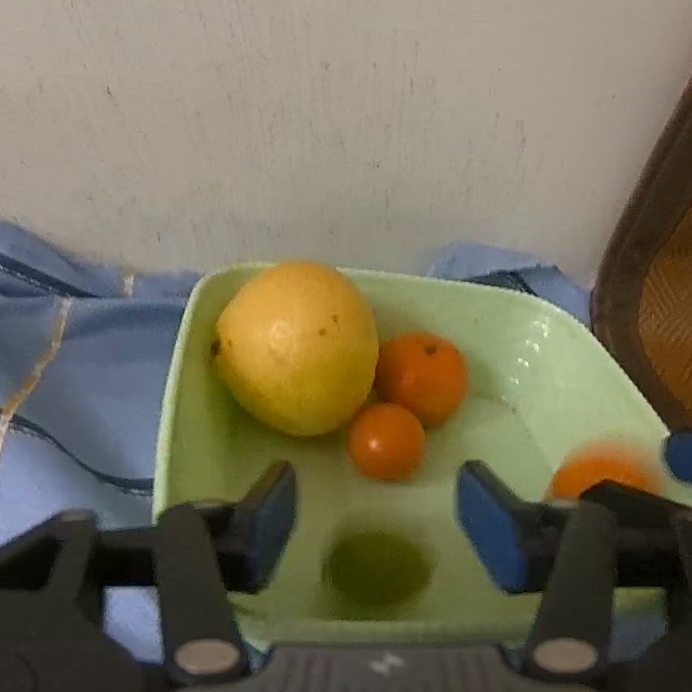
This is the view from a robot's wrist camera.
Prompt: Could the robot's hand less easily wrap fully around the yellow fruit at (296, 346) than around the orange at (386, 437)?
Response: Yes

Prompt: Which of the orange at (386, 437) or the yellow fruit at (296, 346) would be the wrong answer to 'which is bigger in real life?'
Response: The orange

